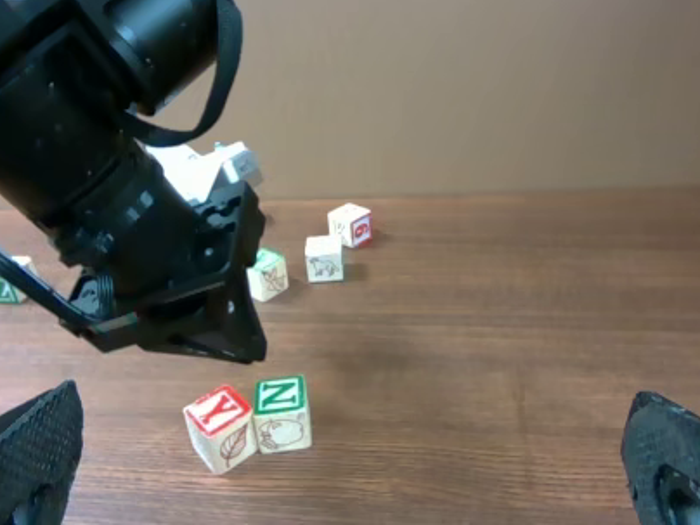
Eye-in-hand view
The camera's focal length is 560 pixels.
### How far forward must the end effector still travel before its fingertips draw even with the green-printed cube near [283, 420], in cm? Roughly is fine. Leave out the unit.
17

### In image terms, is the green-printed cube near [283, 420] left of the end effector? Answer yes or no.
yes

